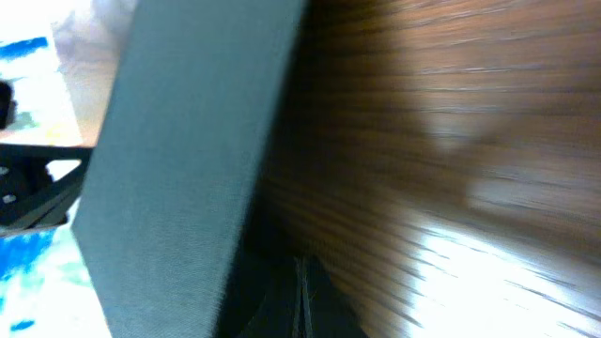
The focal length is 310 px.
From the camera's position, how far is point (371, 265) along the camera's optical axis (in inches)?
4.68

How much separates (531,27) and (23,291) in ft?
4.579

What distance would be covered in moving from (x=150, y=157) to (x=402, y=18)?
116 millimetres

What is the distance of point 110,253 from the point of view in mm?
150

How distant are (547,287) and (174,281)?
4.15 inches

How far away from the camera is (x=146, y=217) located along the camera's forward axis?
127mm

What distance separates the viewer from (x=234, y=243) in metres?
0.079

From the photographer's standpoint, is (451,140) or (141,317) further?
(141,317)

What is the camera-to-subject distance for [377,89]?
3.85 inches

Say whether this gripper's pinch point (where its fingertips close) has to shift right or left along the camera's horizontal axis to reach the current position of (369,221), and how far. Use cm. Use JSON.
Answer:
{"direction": "right", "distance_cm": 2.7}

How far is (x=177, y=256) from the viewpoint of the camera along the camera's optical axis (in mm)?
100

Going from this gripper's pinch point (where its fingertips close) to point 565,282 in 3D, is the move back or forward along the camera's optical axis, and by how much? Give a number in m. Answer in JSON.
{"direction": "back", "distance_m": 0.022}

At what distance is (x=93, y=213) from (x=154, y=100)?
8.9 centimetres

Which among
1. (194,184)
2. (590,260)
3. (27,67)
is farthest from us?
(27,67)

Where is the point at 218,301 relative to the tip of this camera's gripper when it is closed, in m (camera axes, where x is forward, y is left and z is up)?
(-0.017, 0.020, 0.000)

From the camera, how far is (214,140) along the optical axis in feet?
0.318

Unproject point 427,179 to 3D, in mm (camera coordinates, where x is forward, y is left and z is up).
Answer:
(93, -40, -4)

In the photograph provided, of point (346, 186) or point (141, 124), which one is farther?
point (141, 124)

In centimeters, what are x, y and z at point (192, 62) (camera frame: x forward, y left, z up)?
(12.4, 4.3, 4.3)

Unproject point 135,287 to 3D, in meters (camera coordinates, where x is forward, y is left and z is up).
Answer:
(0.119, 0.064, -0.048)

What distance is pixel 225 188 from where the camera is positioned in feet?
0.284

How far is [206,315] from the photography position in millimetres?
81

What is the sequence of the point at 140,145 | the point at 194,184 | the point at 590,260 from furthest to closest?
the point at 140,145 → the point at 194,184 → the point at 590,260

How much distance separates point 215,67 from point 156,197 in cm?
5.8

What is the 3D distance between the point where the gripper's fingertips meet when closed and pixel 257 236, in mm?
90

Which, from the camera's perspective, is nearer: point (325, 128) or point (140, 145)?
point (325, 128)
